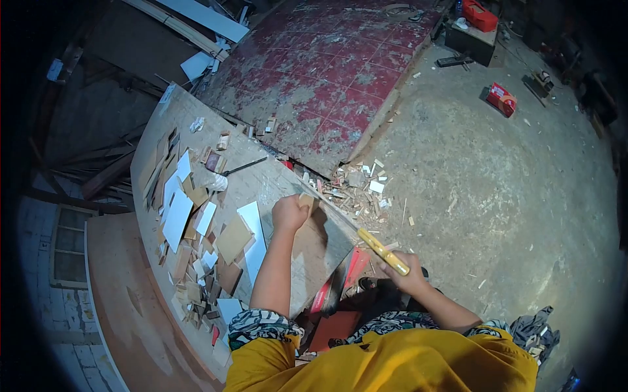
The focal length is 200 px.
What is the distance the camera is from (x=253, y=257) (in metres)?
0.661

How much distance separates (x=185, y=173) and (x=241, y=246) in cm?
55.8

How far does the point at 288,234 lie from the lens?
17.73 inches

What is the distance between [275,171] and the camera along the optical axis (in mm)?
690

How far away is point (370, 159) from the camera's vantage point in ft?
4.288

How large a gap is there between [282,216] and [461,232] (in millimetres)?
1109

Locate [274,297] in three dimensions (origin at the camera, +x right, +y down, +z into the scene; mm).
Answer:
(-98, 183, 350)

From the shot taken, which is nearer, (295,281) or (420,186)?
(295,281)

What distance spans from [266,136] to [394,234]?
1207 millimetres

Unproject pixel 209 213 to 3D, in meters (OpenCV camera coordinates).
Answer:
(-0.500, 0.045, 0.767)

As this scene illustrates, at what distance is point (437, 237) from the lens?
3.582 feet

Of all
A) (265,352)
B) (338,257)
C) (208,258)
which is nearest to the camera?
(265,352)

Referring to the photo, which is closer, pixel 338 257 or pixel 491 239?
pixel 338 257

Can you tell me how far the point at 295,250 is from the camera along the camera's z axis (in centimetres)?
61.6

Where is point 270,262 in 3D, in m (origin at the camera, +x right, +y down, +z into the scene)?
(-0.116, 0.126, 0.404)

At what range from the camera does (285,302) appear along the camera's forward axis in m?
0.363

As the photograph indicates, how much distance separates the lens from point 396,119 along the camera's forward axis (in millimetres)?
1271

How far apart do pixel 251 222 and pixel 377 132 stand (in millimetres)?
1031

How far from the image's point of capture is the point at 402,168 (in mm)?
1221

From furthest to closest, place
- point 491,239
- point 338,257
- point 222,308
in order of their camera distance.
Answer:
point 491,239, point 222,308, point 338,257

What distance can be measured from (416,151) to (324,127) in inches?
25.49

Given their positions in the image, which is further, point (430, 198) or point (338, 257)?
point (430, 198)

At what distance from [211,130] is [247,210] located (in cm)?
55.2
